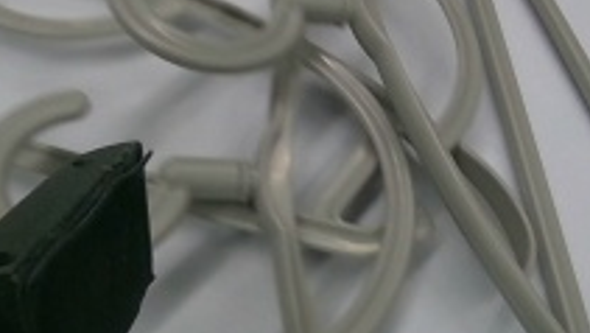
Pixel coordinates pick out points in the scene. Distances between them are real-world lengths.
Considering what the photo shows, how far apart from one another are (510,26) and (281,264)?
0.499 ft

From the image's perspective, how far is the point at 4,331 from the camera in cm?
6.6

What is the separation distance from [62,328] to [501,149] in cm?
19.4

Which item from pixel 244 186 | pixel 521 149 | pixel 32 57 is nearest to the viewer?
pixel 244 186

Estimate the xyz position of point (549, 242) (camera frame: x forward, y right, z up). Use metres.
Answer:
(0.208, 0.088, -0.026)

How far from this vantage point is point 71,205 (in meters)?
0.08

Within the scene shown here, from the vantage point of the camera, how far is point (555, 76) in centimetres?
24.9

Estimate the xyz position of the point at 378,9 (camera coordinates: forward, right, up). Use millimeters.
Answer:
(266, 38, 70)

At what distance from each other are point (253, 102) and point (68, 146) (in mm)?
71

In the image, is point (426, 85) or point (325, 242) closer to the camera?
point (325, 242)

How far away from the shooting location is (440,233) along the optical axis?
0.21 meters

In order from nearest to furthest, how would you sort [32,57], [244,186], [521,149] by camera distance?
[244,186], [521,149], [32,57]

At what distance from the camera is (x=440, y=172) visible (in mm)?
207

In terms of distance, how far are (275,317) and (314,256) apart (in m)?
0.03

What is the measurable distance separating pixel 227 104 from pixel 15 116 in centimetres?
7.8

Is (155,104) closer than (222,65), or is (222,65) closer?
(222,65)

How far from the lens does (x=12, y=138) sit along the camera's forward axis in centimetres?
21.4

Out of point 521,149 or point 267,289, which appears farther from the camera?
point 521,149

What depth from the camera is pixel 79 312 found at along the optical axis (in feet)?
0.25

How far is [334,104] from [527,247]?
0.296 feet

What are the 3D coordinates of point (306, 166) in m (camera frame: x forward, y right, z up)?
(0.226, 0.004, 0.000)

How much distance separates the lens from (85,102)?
0.772 feet

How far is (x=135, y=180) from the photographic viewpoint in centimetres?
9.1
